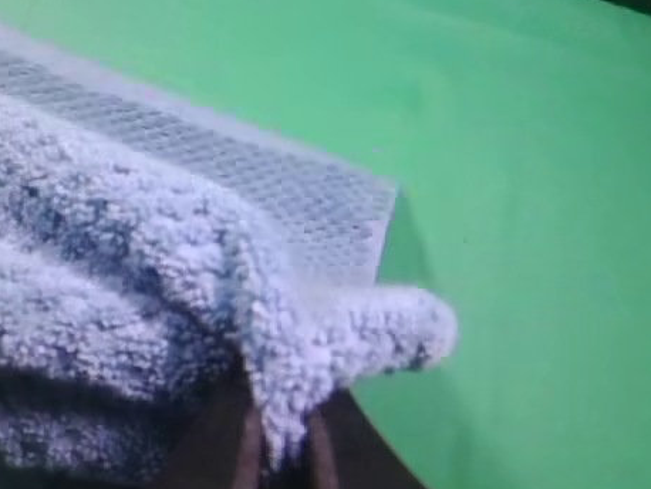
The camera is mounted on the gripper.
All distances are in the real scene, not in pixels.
<question>Checking: how far is pixel <543, 90> from pixel <499, 148>?</question>
<answer>5.3 centimetres.</answer>
<question>How far does pixel <206, 71> lie from the point of view of this shot?</question>
<answer>50.2 centimetres.</answer>
<question>I want to know how far pixel <411, 282> is from the camera.</question>
<answer>47.6 centimetres.</answer>
<question>How far off is pixel <206, 71> from pixel <478, 236>?</question>
<answer>18.3 centimetres.</answer>
<question>Can you tell how far pixel <309, 46> is from the camera?</question>
<answer>52.1 centimetres.</answer>
<question>For this image, determine the depth of pixel <478, 236>.</question>
<answer>49.3 centimetres.</answer>
